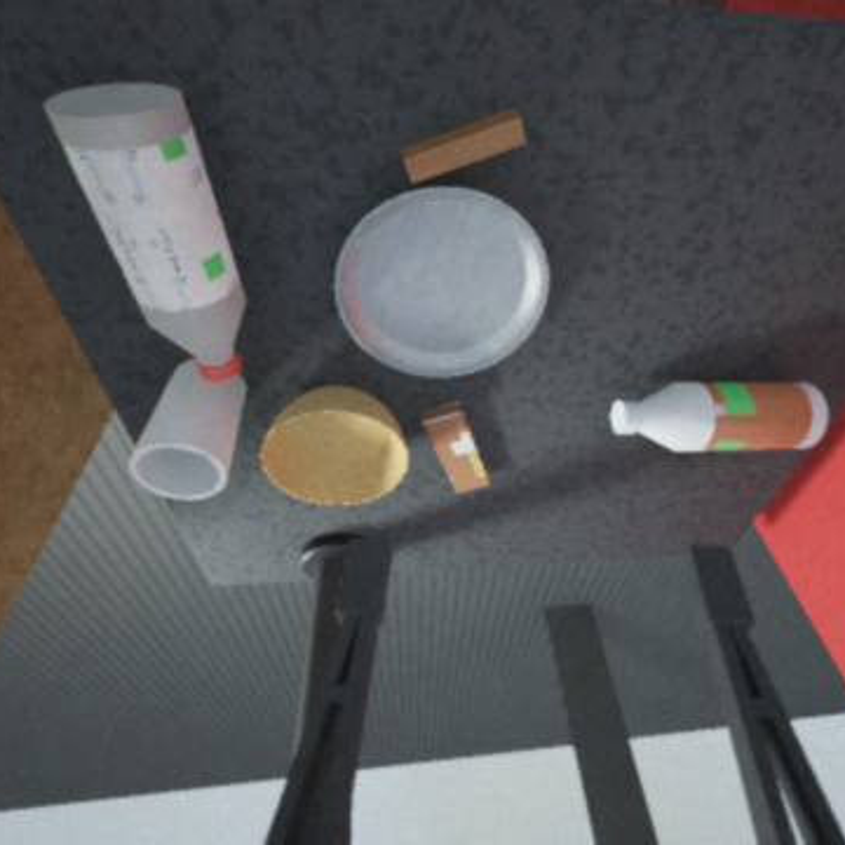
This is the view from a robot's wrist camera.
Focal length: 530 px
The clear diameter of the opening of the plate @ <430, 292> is 15.3 cm.
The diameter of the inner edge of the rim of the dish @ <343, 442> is 12.2 cm.
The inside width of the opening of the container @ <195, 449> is 5.4 cm.
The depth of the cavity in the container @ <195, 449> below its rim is 8.9 cm.
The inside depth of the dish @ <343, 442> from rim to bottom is 4.2 cm.
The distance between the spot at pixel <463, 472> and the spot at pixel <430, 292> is 21.0 cm.
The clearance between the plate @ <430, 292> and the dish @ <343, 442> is 3.9 cm.
